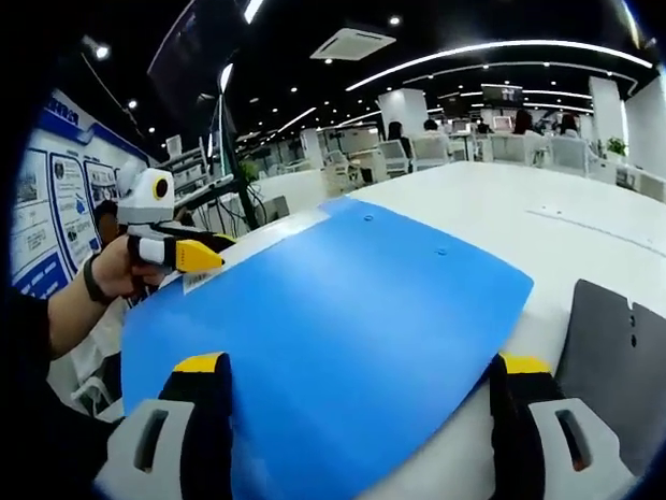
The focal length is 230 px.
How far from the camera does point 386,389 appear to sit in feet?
0.283

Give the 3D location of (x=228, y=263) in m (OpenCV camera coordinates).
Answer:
(-0.101, 0.013, 0.202)

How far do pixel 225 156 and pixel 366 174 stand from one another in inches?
184.41

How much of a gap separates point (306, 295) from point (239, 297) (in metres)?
0.055

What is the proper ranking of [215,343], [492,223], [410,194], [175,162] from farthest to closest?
[175,162]
[410,194]
[492,223]
[215,343]

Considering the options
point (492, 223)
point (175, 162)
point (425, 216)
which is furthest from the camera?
point (175, 162)

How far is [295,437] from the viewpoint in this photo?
0.242ft

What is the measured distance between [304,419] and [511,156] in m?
2.541

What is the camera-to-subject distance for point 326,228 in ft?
0.696

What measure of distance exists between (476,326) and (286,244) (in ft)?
0.542

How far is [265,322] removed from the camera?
135 mm

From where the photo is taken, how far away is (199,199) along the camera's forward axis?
539 mm

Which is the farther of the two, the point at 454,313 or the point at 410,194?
the point at 410,194

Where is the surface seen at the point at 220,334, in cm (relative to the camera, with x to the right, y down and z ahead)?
(-7.6, 5.5, 13.0)

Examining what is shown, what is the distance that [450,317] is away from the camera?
10.6 cm

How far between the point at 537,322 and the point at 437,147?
9.022 ft

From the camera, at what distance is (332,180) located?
496.7cm

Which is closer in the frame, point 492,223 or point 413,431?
point 413,431

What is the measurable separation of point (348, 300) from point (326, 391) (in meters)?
0.058

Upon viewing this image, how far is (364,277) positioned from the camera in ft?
0.481

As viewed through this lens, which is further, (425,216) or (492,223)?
(425,216)

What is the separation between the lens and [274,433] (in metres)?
0.076

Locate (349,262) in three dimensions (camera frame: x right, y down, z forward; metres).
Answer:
(0.012, 0.009, 0.163)
